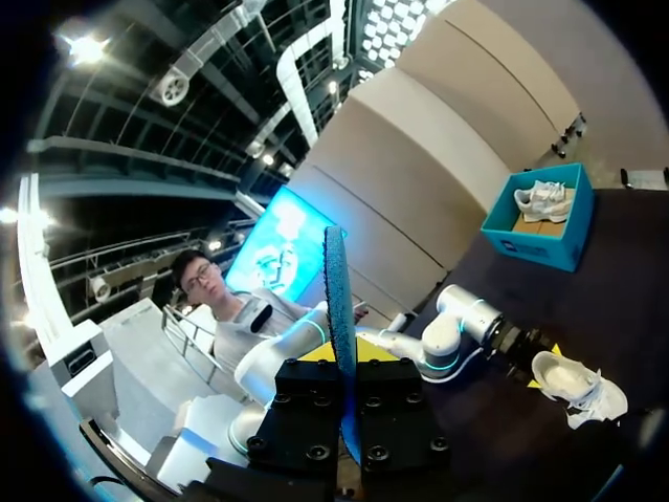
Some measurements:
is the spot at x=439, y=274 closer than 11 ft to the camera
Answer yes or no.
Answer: Yes
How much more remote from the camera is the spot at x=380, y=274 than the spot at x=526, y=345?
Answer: 5.8 ft
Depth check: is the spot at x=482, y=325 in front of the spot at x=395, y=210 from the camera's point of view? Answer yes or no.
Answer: Yes
